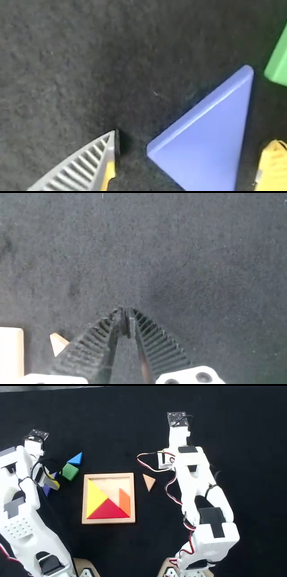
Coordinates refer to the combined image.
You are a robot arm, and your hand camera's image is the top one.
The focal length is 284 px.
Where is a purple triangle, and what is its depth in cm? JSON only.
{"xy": [208, 151], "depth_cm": 10.7}
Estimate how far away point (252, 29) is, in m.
0.09
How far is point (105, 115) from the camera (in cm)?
10.5
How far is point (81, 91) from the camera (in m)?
0.10
